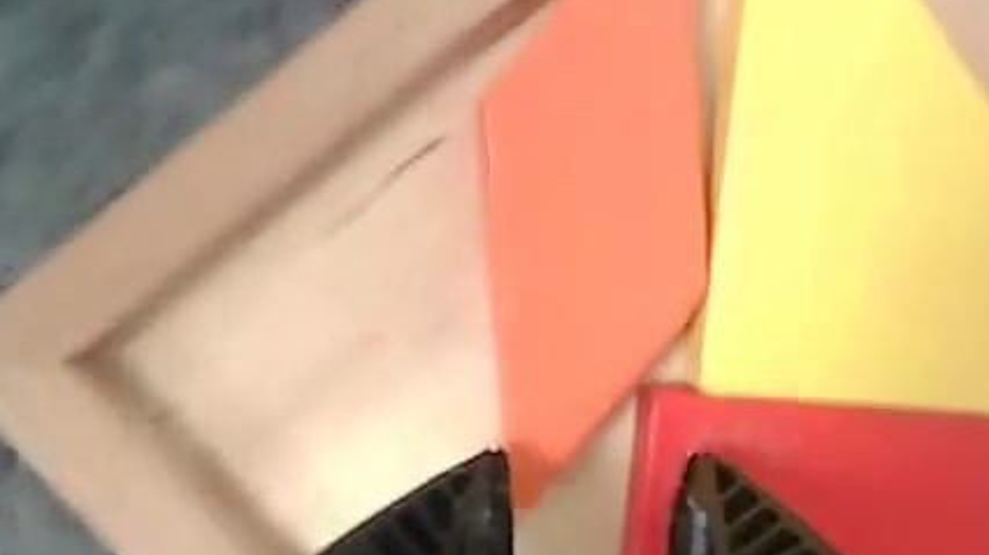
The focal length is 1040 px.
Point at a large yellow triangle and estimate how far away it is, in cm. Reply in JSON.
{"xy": [901, 207], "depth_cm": 13.2}
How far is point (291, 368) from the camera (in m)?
0.125
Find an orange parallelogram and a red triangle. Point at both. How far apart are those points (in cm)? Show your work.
Orange parallelogram: pixel (600, 184), depth ~ 12.7 cm
Red triangle: pixel (878, 507), depth ~ 13.6 cm
Difference in the image plane ~ 5.4 cm
Depth difference = 13.6 - 12.7 = 0.9 cm
Total distance = sqrt(difference in the image plane**2 + depth difference**2) = sqrt(5.4**2 + 0.9**2) = 5.5 cm
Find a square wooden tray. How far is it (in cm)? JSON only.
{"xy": [45, 370], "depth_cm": 11.7}
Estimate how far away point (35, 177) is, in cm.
12.1
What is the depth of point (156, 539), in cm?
12.3
